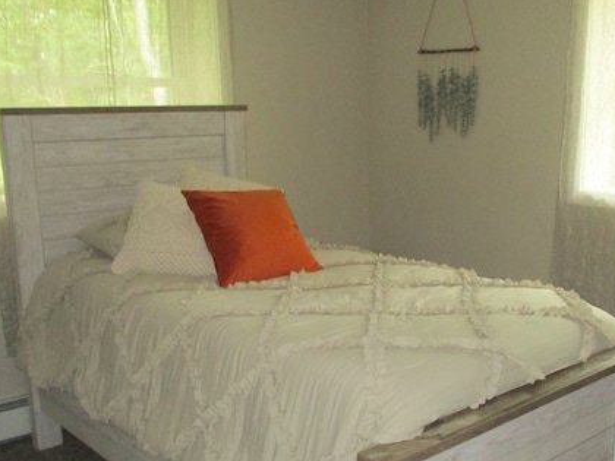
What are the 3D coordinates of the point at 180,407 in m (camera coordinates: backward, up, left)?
(-2.12, -0.51, 0.36)

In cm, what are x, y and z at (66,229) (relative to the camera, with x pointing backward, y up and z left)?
(-307, 0, 97)

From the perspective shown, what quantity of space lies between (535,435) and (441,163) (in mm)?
2273

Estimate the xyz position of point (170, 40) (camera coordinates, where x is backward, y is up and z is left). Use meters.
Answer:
(-3.47, 0.86, 0.61)

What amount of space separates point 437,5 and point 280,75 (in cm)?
89

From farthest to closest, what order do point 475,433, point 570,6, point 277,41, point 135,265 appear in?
point 277,41
point 570,6
point 135,265
point 475,433

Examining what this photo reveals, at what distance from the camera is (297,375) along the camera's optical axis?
179cm

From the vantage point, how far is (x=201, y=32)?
3571 mm

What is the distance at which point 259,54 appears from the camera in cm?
384

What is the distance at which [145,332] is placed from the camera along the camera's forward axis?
2.32m

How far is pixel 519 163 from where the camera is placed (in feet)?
11.6

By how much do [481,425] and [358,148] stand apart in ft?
9.27

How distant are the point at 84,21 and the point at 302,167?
135 cm

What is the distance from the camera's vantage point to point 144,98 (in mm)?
3407

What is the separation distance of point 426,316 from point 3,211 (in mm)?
1874

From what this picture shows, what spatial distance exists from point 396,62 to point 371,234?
101cm

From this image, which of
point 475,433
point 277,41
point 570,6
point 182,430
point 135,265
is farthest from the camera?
point 277,41

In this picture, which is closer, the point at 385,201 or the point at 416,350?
the point at 416,350

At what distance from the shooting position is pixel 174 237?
2.75 metres

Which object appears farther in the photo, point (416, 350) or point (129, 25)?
point (129, 25)

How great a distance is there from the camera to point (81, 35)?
3211 millimetres

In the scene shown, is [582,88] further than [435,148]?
No

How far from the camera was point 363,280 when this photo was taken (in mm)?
2522
